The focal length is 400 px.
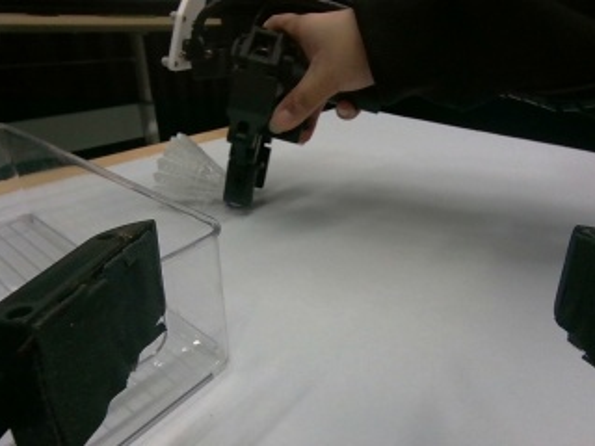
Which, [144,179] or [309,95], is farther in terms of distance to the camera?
[144,179]

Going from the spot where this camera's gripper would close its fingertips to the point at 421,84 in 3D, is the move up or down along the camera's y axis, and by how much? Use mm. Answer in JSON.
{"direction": "up", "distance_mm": 106}

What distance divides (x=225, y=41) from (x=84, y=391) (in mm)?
287

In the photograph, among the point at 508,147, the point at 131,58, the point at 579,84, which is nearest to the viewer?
the point at 579,84

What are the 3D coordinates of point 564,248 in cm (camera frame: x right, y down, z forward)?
(21.2, 2.0, 30.7)

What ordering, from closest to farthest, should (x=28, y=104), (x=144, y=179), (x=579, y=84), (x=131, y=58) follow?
(x=579, y=84) → (x=144, y=179) → (x=28, y=104) → (x=131, y=58)

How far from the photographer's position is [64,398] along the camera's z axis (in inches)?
2.49

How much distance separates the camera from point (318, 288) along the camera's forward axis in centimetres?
25.9

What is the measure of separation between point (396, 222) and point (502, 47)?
0.501 feet

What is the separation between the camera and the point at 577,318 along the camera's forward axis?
0.080 metres

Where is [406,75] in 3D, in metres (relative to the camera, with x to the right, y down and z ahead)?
(0.077, -0.104, 0.280)

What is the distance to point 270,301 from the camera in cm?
24.6

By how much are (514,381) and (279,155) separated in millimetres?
366

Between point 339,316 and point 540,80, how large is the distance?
203 millimetres

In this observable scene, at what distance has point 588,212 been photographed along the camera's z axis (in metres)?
0.363

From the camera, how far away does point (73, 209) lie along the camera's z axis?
0.894 feet

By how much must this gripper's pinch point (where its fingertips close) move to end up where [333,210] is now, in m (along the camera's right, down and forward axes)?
(0.016, -0.017, 0.249)

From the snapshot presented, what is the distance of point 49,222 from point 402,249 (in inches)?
10.66

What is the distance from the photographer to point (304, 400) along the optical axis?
0.184 m

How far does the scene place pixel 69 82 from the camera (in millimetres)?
1899

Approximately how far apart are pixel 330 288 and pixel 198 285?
11.1cm

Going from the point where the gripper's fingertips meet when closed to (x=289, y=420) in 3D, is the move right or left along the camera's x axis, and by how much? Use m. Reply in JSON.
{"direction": "left", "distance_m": 0.020}

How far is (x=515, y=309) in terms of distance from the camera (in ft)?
0.789

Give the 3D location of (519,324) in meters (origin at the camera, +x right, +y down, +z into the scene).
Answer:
(0.131, 0.060, 0.228)

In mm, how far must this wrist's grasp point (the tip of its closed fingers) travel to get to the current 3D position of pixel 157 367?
104

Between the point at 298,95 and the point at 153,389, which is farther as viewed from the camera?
the point at 298,95

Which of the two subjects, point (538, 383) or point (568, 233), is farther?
point (568, 233)
